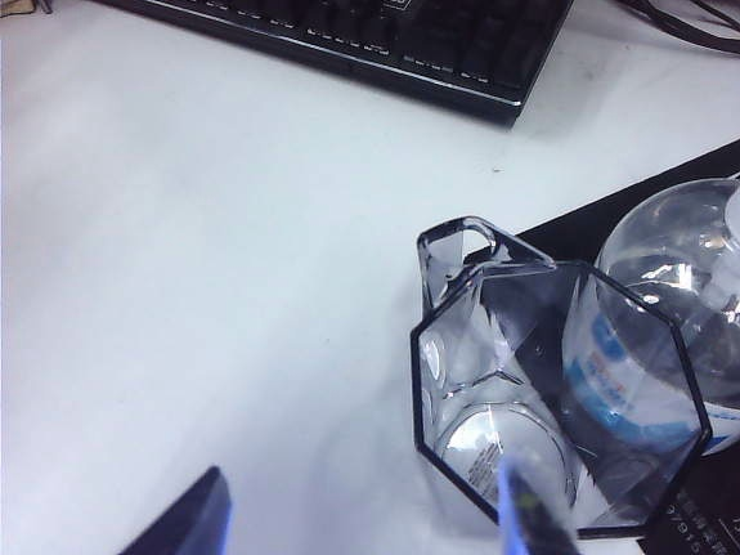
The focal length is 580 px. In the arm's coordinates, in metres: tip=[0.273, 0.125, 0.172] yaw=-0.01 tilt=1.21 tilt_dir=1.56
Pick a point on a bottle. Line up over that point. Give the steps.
Bottle: pixel (721, 309)
Going straight down, the gripper lands: below the image
Error right in the image ≈ 0.103 m
Error up in the image ≈ 0.070 m
Image right, in the arm's axes = (cos(yaw), sin(yaw)) = (cos(-0.01), sin(-0.01)) = (1.000, -0.010)
Image up, in the arm's axes = (-sin(yaw), cos(yaw)) = (0.010, 1.000)
Move = error right × image right + error up × image up = 0.103 × (1.000, -0.010) + 0.070 × (0.010, 1.000) = (0.104, 0.069) m
New position = tip + move = (0.273, 0.125) + (0.104, 0.069) = (0.377, 0.194) m
Length of the move = √(0.104² + 0.069²) = 0.125 m
Already lined up (within 0.02 m)? 0.125 ≥ 0.02, so no
